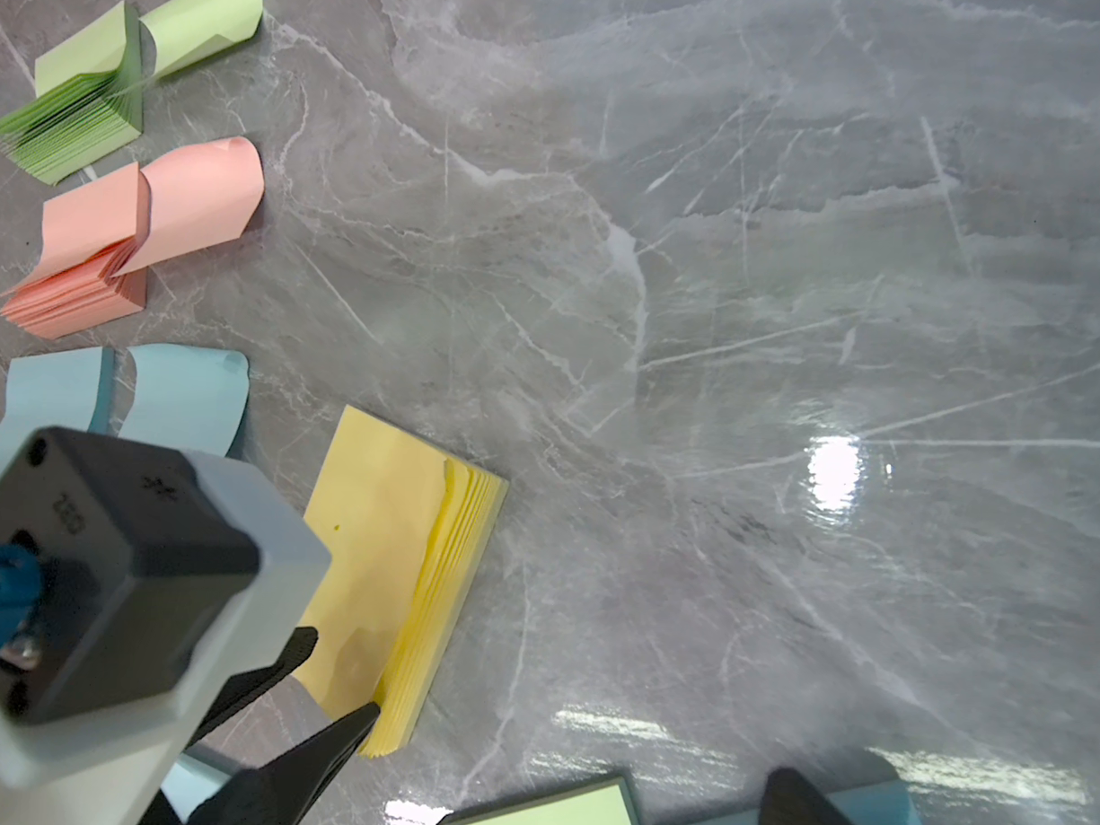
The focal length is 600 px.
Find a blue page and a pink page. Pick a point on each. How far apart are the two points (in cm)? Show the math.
Blue page: at (59, 385), depth ≈ 32.2 cm
Pink page: at (208, 179), depth ≈ 30.3 cm
Gap in the image plane ≈ 13.0 cm
Depth gap = 32.2 - 30.3 = 1.9 cm
Distance = sqrt(gap in the image plane^2 + depth gap^2) = sqrt(13.0^2 + 1.9^2) = 13.1 cm
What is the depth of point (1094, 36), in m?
0.18
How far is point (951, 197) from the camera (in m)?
0.19
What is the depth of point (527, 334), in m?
0.23
